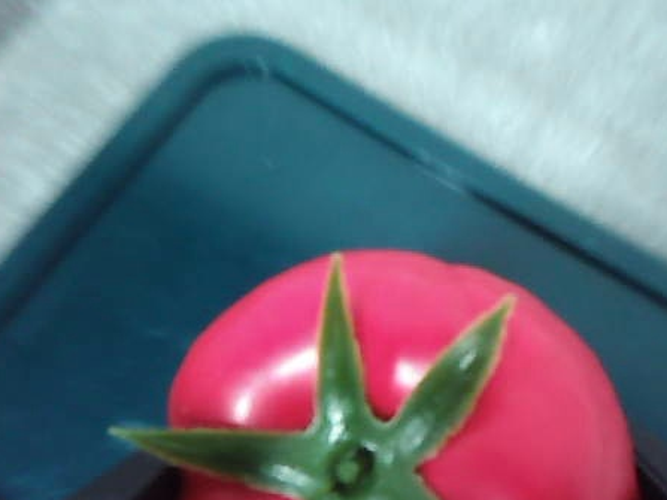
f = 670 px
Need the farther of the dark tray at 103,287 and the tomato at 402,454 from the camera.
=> the dark tray
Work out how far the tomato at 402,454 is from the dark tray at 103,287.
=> 13.1 cm
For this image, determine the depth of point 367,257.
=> 10.6 cm
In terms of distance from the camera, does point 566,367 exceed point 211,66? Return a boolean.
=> false
